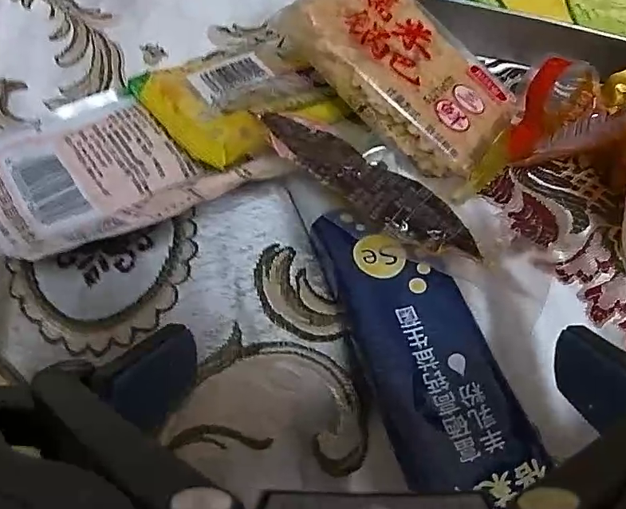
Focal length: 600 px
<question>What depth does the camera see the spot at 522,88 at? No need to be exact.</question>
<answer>The depth is 10 inches.</answer>
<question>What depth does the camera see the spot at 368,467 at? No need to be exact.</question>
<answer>The depth is 6 inches.</answer>
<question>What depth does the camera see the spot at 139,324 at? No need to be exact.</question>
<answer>The depth is 6 inches.</answer>
